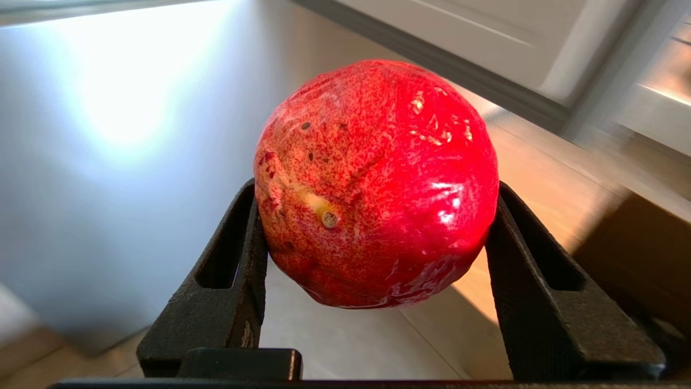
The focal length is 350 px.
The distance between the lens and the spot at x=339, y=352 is 92.7 cm.
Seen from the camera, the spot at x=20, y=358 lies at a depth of 85.4 cm.
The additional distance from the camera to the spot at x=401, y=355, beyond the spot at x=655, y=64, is 66.5 cm.
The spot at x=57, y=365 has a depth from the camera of 86.6 cm.
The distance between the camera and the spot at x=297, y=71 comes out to 74.4 cm.
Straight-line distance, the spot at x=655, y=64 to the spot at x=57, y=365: 125.3 cm.
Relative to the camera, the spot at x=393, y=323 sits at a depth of 99.1 cm.
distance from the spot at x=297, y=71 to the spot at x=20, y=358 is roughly 97.5 cm
